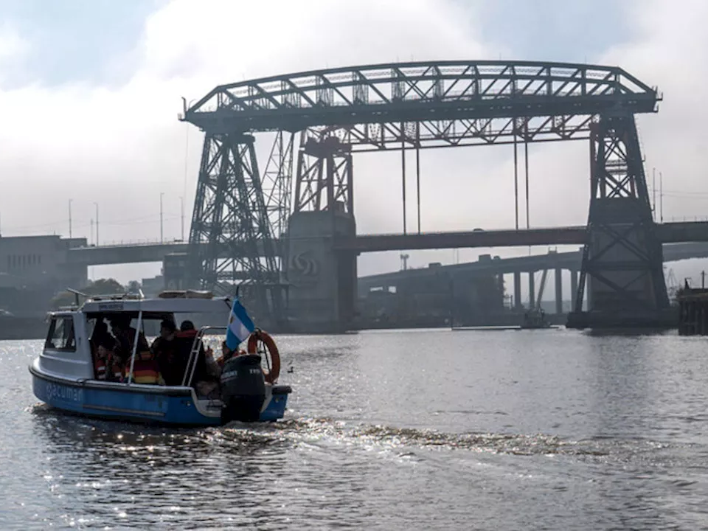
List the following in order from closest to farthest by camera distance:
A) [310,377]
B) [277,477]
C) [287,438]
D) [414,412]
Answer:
1. [277,477]
2. [287,438]
3. [414,412]
4. [310,377]

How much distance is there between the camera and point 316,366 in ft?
215

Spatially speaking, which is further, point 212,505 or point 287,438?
point 287,438

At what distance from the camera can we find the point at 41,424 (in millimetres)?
33765

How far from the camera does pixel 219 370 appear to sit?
98.5 ft

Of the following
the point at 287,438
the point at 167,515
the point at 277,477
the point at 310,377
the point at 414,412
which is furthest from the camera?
the point at 310,377

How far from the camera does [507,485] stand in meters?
22.1

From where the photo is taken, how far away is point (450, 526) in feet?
62.4

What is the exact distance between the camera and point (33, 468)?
2549 cm

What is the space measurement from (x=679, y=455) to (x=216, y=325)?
11468 millimetres

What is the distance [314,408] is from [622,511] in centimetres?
1933

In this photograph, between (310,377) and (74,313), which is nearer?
(74,313)

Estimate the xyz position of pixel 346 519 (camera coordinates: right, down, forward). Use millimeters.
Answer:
(-103, 3737, 19550)

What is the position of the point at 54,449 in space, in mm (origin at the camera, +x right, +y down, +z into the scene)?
(-6361, 3905, 28290)

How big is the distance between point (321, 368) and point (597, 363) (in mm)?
13245

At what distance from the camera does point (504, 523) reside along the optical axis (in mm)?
19191

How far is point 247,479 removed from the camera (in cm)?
2337

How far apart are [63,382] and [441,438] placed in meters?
10.5

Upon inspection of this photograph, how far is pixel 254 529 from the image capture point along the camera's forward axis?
18817mm

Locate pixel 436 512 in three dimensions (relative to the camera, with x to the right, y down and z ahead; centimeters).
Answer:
(124, 374, 2006)

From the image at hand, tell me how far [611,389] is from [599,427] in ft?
45.3

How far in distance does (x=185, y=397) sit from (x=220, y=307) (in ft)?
9.00

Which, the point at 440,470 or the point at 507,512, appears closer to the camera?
the point at 507,512
